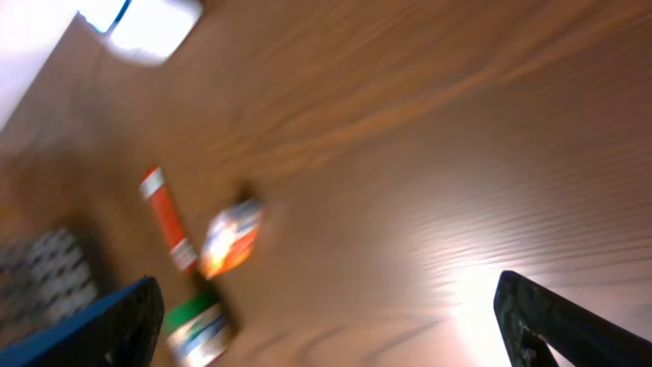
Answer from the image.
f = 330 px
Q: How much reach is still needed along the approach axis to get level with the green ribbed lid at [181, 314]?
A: roughly 0.240m
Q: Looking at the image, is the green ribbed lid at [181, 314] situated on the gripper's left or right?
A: left
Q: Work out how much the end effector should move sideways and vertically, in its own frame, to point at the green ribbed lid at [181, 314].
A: 0.183m to the left, 0.258m down
